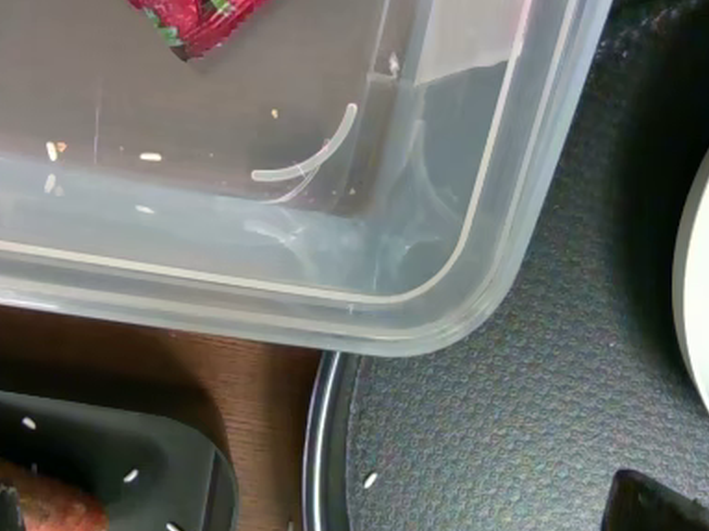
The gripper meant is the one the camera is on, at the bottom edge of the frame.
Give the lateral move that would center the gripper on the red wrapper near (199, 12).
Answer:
32 millimetres left
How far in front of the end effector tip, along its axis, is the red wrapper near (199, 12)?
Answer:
113 millimetres
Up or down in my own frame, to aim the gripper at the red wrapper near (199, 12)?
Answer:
up
